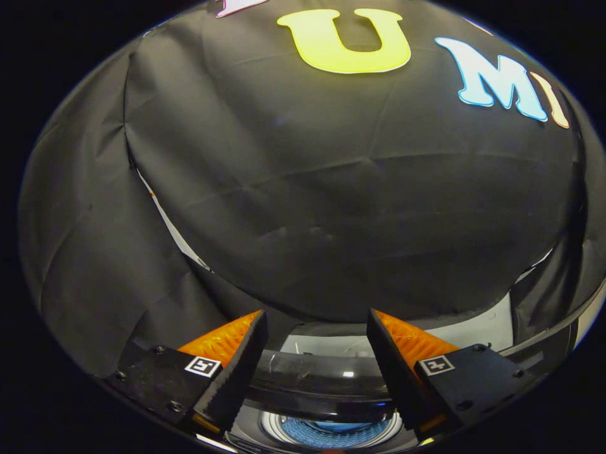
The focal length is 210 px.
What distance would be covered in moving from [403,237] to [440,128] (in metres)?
0.387

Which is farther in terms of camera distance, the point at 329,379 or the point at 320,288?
the point at 320,288

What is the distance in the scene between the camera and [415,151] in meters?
0.431

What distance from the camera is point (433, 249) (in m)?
0.589

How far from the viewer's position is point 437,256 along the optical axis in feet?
1.976

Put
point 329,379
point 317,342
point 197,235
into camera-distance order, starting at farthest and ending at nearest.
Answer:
point 317,342, point 197,235, point 329,379

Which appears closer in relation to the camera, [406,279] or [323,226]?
[323,226]

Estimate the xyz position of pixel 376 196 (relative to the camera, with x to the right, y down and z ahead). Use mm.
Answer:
(193, -95, 518)

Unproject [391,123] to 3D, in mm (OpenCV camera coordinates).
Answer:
(202, -289, 403)

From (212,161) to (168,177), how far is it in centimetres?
13.1

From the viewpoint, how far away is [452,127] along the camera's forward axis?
36.5 cm

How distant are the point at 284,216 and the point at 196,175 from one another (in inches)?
10.62

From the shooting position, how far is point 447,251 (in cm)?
58.3

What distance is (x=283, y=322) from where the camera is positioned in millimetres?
878

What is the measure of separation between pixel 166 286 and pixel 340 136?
0.665 metres

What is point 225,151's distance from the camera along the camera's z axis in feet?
1.459

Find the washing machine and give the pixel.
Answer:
(322,436)

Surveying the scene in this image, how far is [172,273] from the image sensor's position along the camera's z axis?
0.514 m
